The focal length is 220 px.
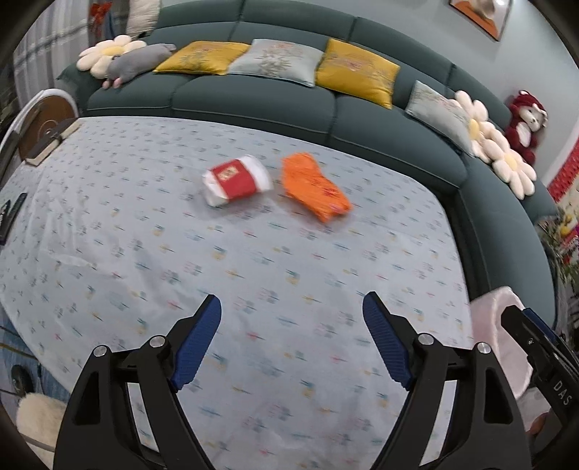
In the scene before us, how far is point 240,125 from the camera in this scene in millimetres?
804

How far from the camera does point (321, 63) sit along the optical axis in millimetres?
918

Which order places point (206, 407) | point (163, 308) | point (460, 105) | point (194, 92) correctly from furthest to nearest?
point (460, 105)
point (194, 92)
point (163, 308)
point (206, 407)

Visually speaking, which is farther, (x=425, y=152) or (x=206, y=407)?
(x=425, y=152)

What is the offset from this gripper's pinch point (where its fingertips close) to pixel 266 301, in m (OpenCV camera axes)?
(-0.027, 0.043, 0.119)

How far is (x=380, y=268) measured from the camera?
0.31 metres

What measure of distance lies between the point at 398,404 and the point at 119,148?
2.225 feet

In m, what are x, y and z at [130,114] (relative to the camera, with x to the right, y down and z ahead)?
(-0.778, -0.588, 0.757)

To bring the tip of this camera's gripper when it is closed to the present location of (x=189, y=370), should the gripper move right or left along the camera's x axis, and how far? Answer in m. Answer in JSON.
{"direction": "left", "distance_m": 0.039}

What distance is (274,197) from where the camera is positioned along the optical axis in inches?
13.83

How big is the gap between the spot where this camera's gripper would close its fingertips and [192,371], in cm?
7.4

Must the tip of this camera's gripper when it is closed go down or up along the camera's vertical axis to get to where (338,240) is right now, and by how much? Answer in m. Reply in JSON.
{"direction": "up", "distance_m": 0.025}

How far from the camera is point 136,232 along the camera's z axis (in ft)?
0.86

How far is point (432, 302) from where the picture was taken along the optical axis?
0.29m

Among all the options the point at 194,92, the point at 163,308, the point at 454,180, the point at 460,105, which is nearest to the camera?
the point at 163,308

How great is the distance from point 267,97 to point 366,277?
787 mm

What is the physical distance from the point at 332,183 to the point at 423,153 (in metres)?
0.71

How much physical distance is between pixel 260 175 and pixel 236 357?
0.24m

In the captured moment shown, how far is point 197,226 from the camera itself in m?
0.29

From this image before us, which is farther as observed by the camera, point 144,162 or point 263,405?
point 144,162

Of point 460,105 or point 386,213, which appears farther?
point 460,105

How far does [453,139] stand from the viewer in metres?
0.83

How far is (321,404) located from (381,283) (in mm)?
182

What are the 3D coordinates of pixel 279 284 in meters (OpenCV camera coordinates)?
(-0.013, 0.061, 0.266)

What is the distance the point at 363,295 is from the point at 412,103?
111.1 cm

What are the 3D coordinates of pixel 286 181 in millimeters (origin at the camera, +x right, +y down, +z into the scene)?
(-6, -82, 340)

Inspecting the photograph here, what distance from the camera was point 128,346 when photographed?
0.18 metres
